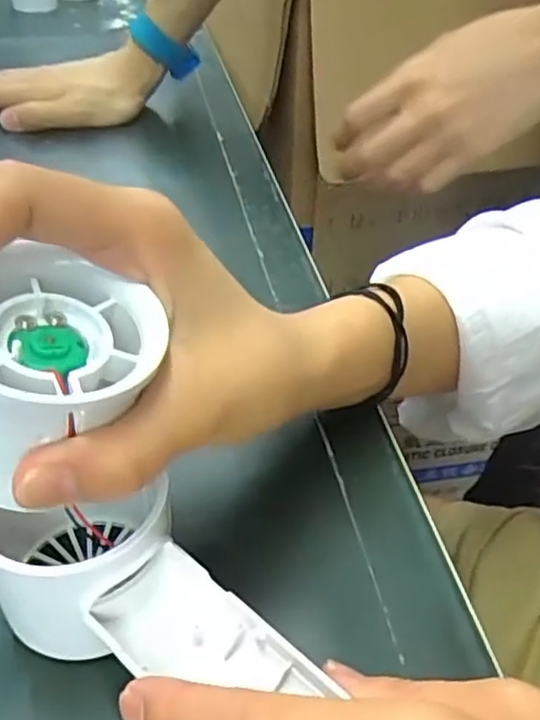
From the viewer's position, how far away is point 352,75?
63.3 centimetres

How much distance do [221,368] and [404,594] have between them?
0.343ft

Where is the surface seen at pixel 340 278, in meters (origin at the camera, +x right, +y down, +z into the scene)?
(0.071, -0.083, 0.679)

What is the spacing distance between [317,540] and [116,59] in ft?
1.35

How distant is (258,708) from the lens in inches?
5.50

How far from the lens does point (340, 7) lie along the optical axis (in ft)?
1.76

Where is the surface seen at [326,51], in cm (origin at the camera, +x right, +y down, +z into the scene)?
(4.9, -27.0, 58.9)

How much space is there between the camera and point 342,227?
63.9 cm

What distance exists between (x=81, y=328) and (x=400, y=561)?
13.7cm

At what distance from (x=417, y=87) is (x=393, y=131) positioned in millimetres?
27

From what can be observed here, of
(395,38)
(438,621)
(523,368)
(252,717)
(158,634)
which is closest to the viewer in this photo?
(252,717)

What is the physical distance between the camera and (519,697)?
0.15 m

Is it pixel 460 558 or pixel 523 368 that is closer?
pixel 523 368

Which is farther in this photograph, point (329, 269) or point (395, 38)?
point (329, 269)

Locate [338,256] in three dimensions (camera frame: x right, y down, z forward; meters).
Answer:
(0.067, -0.102, 0.661)

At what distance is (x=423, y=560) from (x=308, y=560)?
60mm

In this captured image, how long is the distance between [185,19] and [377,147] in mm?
365

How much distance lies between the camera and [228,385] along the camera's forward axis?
0.598 feet

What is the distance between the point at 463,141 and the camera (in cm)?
40.0

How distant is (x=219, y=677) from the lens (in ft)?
0.60

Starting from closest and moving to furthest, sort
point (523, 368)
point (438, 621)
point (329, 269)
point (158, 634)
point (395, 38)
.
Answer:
point (158, 634)
point (438, 621)
point (523, 368)
point (395, 38)
point (329, 269)

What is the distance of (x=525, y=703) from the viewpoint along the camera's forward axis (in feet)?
0.49

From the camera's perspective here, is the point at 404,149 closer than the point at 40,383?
No
